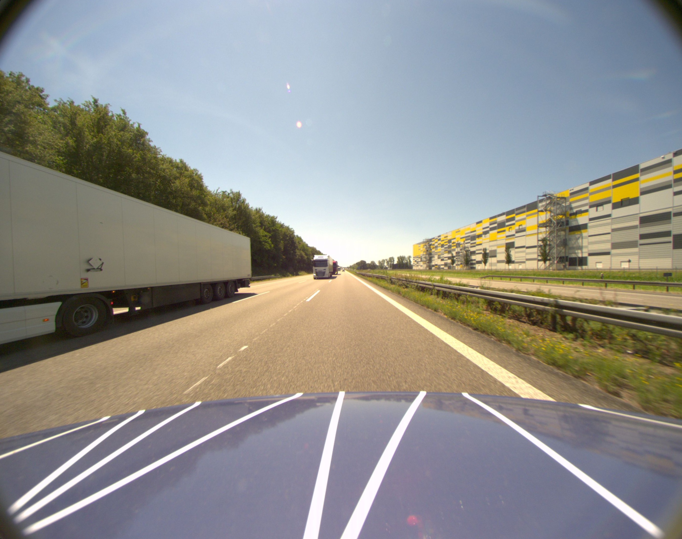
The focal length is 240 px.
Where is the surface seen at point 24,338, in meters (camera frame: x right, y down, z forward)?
(-6.58, 1.38, 4.96)

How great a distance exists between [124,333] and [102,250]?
2.39 metres

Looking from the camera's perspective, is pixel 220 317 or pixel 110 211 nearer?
pixel 110 211

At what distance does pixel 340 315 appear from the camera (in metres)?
8.51

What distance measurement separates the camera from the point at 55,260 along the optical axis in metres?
5.51

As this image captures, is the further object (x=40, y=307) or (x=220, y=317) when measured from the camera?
(x=220, y=317)

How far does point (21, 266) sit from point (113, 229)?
7.49 feet

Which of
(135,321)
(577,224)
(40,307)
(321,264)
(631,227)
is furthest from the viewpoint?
(577,224)

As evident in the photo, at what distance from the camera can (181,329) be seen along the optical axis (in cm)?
706

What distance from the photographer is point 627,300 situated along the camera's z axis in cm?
1259

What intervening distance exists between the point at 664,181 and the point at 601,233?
17563mm

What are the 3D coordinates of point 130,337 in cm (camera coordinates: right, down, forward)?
(-570, 175, 643)

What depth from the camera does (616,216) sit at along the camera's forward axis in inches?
2673

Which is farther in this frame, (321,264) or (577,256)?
(577,256)

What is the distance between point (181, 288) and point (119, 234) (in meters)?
3.26

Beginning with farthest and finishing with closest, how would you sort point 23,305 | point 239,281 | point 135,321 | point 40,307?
1. point 239,281
2. point 135,321
3. point 40,307
4. point 23,305

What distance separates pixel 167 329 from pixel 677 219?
9696 cm

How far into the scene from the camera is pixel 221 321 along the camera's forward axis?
816 cm

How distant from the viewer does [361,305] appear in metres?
10.5

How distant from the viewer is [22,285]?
4.93 meters

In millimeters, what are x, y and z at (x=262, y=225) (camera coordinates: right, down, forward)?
(-18266, -10539, 54562)

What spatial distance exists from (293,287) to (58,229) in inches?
699

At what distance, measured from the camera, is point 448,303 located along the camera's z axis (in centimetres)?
1067
